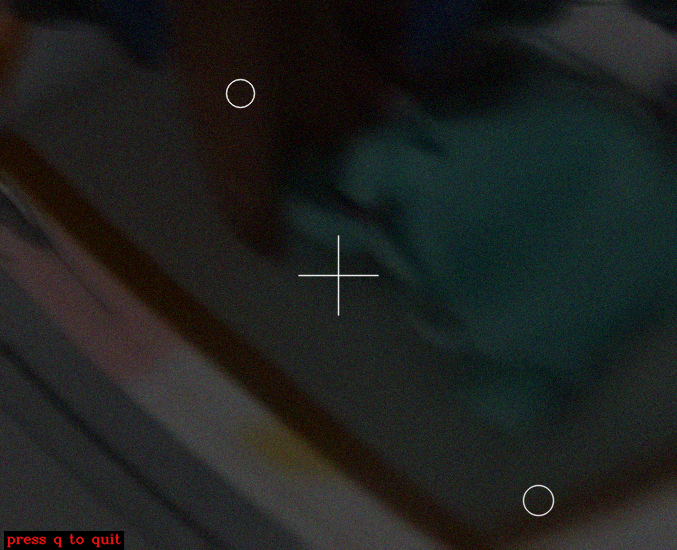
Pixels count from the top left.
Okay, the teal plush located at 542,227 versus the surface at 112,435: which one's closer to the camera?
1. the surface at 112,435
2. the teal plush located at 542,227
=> 2.
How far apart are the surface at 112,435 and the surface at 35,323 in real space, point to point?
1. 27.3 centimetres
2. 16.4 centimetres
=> 1.
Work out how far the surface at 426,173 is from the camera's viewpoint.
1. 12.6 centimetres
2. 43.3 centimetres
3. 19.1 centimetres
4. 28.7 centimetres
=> 3.
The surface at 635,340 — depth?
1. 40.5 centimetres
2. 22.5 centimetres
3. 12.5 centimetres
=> 2.
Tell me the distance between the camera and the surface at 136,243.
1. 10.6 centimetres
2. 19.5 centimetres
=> 2.
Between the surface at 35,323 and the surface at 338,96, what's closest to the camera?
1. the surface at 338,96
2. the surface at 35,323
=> 1.
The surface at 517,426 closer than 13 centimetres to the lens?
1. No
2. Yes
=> 1.
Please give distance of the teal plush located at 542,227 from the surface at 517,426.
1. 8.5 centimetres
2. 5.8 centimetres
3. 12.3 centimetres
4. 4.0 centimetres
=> 1.
